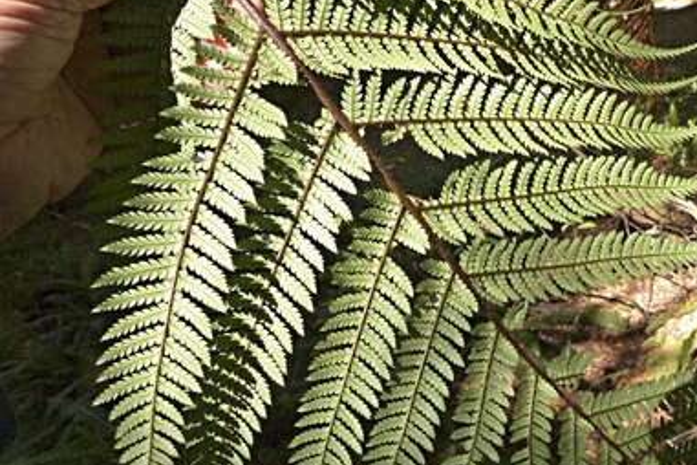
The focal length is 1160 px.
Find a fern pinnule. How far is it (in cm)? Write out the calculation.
Position in the image: (434, 43)
Edges: (269, 2), (690, 83)
Apparent size = sqrt((690 - 269)**2 + (83 - 2)**2) = 429 px
True size ~ 17.6 cm
Depth = focal length * true size / apparent size = 1160 * 17.6 / 429 = 47.6 cm
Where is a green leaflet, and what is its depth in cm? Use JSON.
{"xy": [180, 279], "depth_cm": 45.1}
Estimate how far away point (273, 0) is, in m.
0.471
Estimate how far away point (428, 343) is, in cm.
47.1
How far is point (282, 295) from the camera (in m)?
0.469
